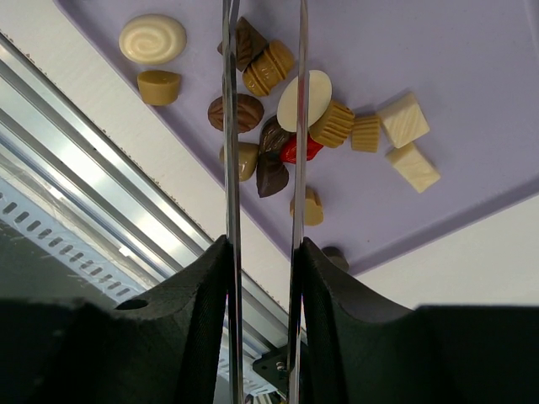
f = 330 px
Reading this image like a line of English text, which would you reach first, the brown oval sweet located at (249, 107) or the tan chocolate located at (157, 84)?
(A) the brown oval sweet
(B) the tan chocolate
(B)
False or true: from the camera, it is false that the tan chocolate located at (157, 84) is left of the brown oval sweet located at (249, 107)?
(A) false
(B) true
(A)
